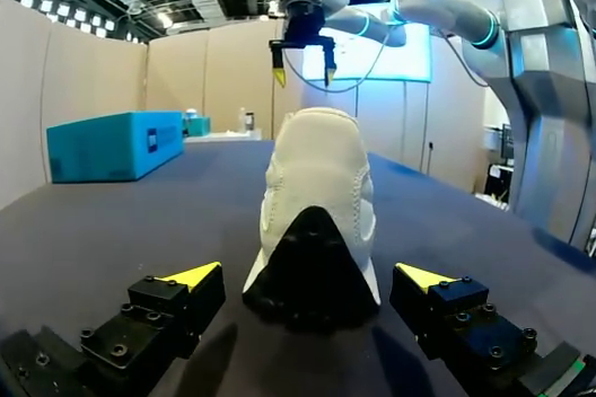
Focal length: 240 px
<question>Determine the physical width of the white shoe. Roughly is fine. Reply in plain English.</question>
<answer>The breadth of the white shoe is about 6 centimetres.</answer>
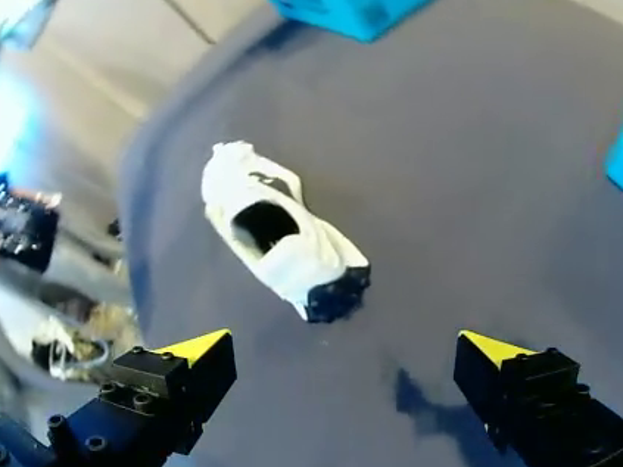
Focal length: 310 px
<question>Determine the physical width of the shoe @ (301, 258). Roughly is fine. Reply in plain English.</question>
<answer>The breadth of the shoe @ (301, 258) is about 8 centimetres.</answer>
